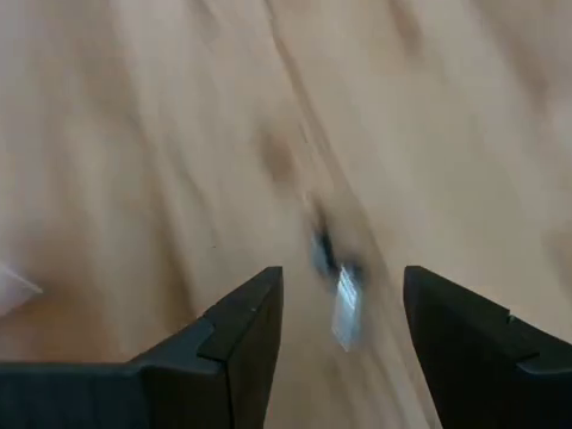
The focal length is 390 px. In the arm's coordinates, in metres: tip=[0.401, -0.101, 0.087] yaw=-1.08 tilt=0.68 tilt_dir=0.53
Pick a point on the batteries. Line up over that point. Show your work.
Batteries: pixel (344, 311)
Spot straight below the gripper: (339, 315)
Error right in the image ≈ 0.002 m
Error up in the image ≈ 0.002 m
Image right, in the arm's axes = (cos(yaw), sin(yaw)) = (cos(-1.08), sin(-1.08)) = (0.471, -0.882)
Image up, in the arm's axes = (-sin(yaw), cos(yaw)) = (0.882, 0.471)
Move = error right × image right + error up × image up = 0.002 × (0.471, -0.882) + 0.002 × (0.882, 0.471) = (0.003, -0.001) m
Goal = tip + move = (0.401, -0.101) + (0.003, -0.001) = (0.404, -0.102) m
Length of the move = √(0.003² + (-0.001)²) = 0.003 m
Lined up to begin with (within 0.02 m)? 0.003 < 0.02, so yes
